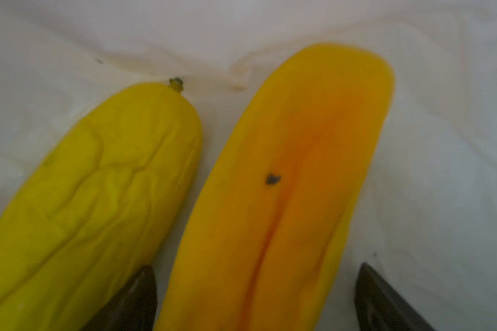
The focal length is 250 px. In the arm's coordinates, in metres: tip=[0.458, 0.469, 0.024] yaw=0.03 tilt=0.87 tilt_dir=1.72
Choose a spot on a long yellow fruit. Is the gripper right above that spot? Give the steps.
Long yellow fruit: pixel (110, 240)
Going straight down, the gripper lands at: (257, 276)
Offset right in the image ≈ -0.050 m
Offset up in the image ≈ 0.011 m
Image right, in the arm's axes = (cos(yaw), sin(yaw)) = (cos(0.03), sin(0.03)) = (1.000, 0.030)
Image up, in the arm's axes = (-sin(yaw), cos(yaw)) = (-0.030, 1.000)
Move = offset right * image right + offset up * image up = -0.050 * (1.000, 0.030) + 0.011 * (-0.030, 1.000) = (-0.050, 0.009) m
Target = tip + move = (0.458, 0.469) + (-0.050, 0.009) = (0.408, 0.478) m
Distance to move = sqrt((-0.050)^2 + 0.009^2) = 0.051 m
Lined up (within 0.02 m)? 0.051 >= 0.02, so no
